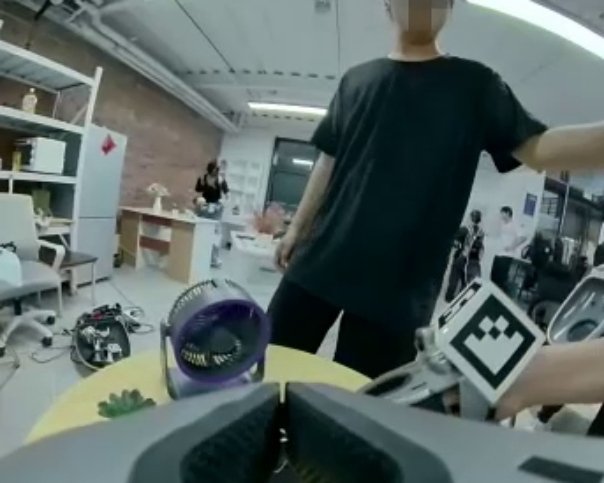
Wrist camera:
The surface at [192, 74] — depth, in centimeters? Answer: That's 351.1 cm.
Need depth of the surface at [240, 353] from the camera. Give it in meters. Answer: 0.410 m.
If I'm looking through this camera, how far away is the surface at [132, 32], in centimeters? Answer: That's 233.1 cm.
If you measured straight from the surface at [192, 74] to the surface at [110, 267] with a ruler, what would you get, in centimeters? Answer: The distance is about 308.2 cm.
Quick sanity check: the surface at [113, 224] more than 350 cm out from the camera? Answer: No
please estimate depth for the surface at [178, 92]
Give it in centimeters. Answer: Somewhere near 332.6 cm.
